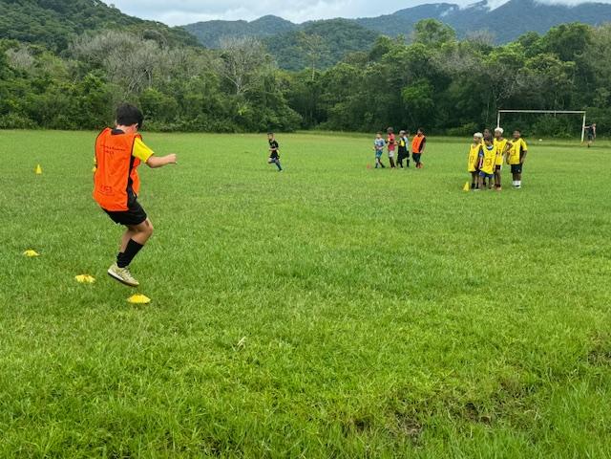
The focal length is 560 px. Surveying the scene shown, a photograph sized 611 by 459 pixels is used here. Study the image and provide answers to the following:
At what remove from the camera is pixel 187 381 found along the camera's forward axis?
386cm

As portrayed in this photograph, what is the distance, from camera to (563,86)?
57.3 m

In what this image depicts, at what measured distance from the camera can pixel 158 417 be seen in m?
3.37

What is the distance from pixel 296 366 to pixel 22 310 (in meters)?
2.76

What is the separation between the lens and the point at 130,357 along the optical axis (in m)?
4.14

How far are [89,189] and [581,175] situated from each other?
16.3m

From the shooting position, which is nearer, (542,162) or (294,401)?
(294,401)

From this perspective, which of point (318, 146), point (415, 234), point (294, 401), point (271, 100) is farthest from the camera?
point (271, 100)

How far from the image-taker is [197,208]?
1159cm

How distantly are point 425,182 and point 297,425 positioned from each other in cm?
1494

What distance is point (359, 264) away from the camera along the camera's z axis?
23.1 feet

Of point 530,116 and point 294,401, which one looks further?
point 530,116

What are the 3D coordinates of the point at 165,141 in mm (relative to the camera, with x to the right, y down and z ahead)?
(-10975, -6930, 43656)

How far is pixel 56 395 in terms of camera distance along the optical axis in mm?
3588

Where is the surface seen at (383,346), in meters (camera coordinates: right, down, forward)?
(0.62, 0.94, 4.45)

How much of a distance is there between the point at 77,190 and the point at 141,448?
474 inches

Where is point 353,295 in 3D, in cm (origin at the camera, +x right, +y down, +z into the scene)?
(51, 70, 583)

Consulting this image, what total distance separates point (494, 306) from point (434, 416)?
2.26 meters

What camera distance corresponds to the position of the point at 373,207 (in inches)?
472

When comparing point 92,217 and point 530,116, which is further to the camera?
point 530,116

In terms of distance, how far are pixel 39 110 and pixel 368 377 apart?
2330 inches

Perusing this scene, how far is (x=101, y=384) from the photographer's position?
3.73m

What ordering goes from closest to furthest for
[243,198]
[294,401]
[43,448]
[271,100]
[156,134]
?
1. [43,448]
2. [294,401]
3. [243,198]
4. [156,134]
5. [271,100]
